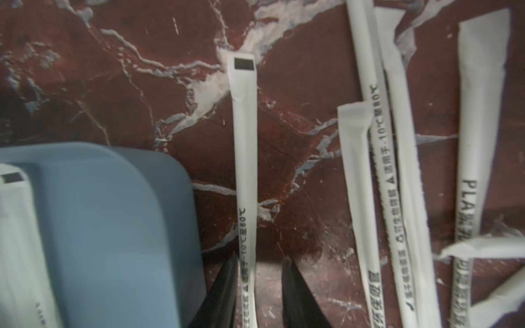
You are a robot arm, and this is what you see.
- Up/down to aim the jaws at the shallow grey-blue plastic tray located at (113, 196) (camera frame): up
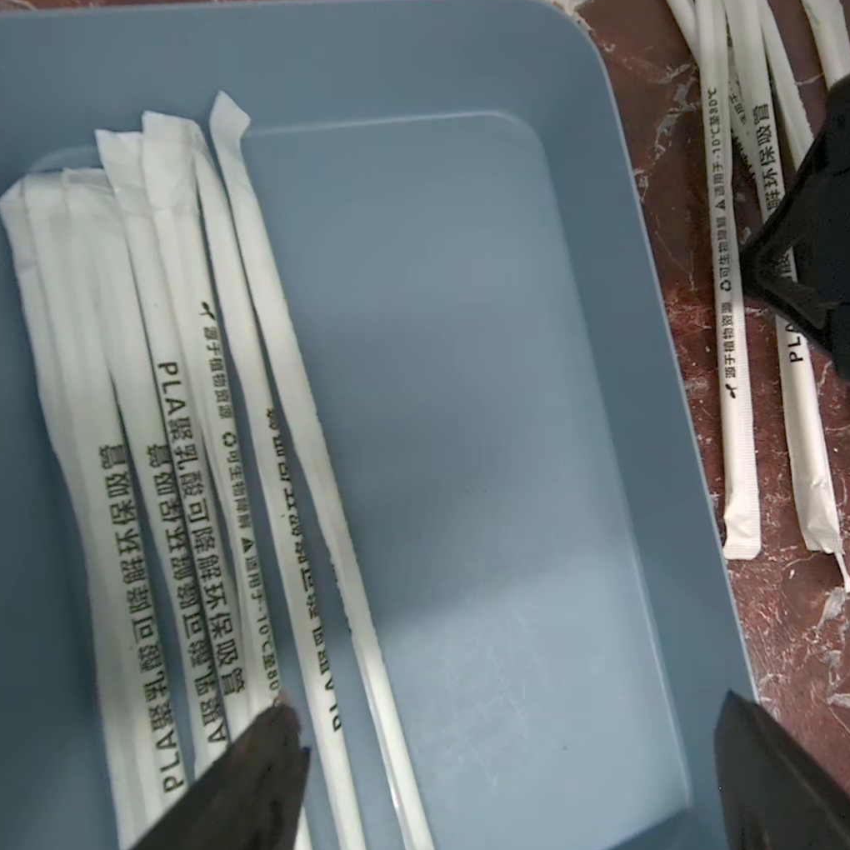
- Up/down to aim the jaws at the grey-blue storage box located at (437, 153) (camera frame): up
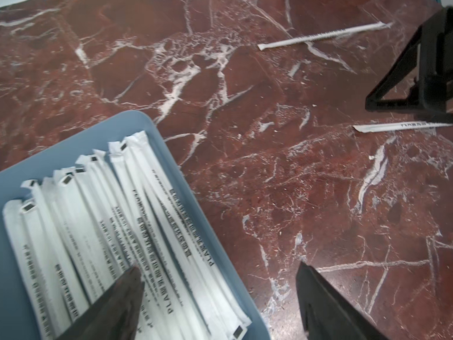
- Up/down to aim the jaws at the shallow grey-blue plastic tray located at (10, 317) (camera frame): down
